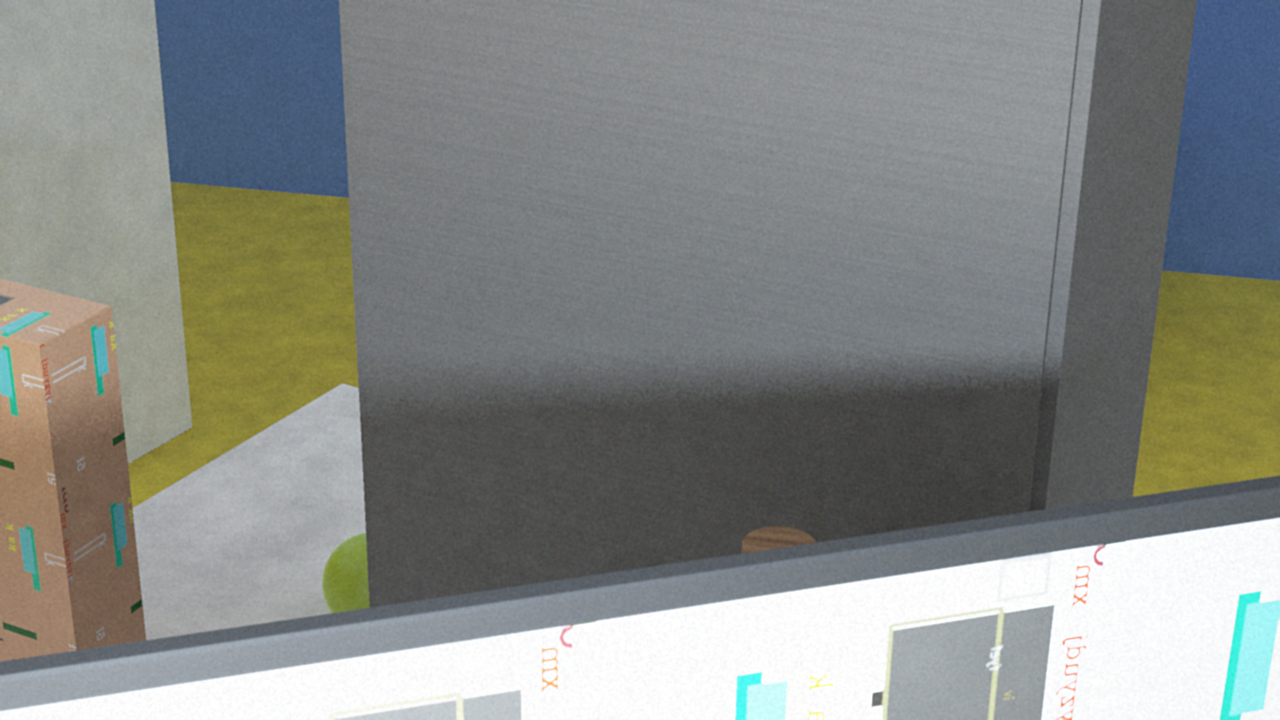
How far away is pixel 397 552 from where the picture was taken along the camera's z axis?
105.2cm

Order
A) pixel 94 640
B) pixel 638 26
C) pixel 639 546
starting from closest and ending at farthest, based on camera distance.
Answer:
pixel 638 26 < pixel 639 546 < pixel 94 640

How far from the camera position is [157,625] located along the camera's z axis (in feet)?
4.399

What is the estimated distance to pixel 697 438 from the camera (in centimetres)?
94.5

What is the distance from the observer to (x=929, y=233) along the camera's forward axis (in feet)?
2.808

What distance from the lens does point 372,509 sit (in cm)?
104.9

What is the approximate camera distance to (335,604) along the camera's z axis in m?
1.311

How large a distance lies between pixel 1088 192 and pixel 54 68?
250.0 cm

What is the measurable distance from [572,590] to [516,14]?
445 millimetres

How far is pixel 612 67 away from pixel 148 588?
2.111 ft

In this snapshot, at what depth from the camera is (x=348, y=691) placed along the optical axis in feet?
1.638

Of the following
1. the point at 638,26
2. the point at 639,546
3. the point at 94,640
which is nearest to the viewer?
the point at 638,26

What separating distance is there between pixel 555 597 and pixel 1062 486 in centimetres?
45.2

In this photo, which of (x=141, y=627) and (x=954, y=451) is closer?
(x=954, y=451)

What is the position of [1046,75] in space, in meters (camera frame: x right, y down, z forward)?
(0.157, -0.110, 0.808)

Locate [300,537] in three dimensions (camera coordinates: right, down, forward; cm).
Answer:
(-23.4, 12.2, 144.4)

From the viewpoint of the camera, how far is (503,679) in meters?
0.511

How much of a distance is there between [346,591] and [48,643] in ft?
0.845

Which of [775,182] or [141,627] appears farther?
[141,627]

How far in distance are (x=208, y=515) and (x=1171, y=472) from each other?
2.308m

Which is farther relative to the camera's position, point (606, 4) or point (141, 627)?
point (141, 627)

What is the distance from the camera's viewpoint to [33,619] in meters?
1.074

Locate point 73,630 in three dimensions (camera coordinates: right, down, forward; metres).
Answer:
(-0.288, 0.137, 1.063)
